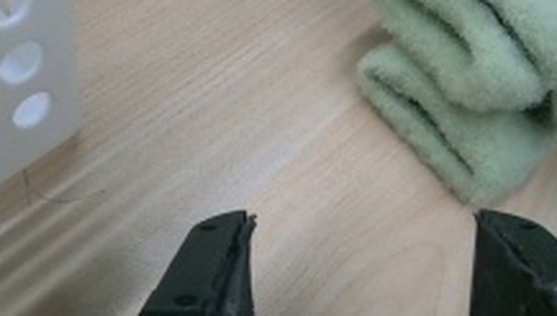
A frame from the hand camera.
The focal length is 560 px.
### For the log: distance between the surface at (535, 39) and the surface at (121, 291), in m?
~0.120m

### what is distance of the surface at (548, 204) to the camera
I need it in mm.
~171mm

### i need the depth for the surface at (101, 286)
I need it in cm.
~12.9cm

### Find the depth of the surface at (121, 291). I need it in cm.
~12.9cm

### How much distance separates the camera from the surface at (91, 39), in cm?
~16.8cm

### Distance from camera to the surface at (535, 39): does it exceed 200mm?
no

